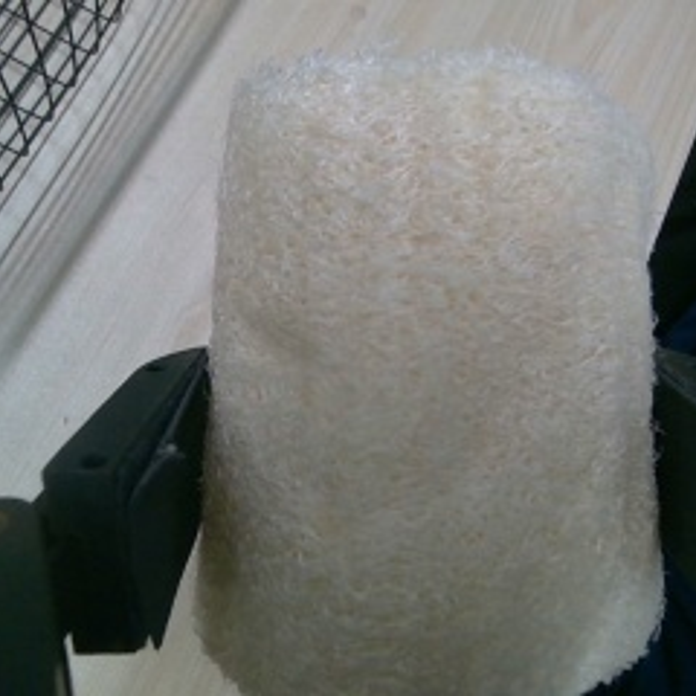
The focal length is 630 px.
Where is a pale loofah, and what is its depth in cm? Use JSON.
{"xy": [436, 378], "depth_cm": 7.3}
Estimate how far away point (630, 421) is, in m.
0.079
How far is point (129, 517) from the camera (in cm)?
6.5
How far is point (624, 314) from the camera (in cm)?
7.8
